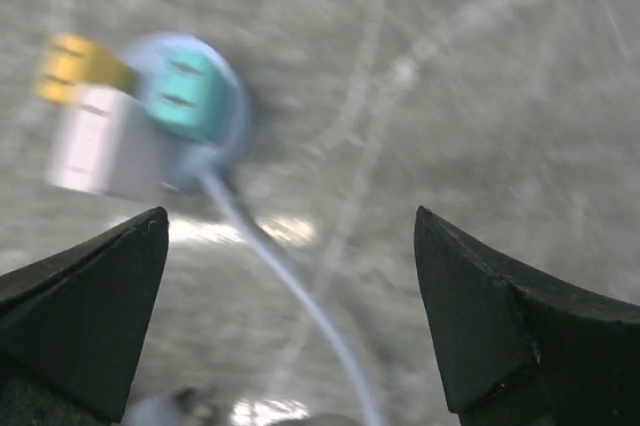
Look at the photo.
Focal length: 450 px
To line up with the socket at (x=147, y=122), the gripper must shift left.
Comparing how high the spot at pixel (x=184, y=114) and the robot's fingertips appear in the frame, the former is higher.
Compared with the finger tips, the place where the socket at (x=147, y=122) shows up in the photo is higher.
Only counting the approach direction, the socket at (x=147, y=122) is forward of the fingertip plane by 4 in.
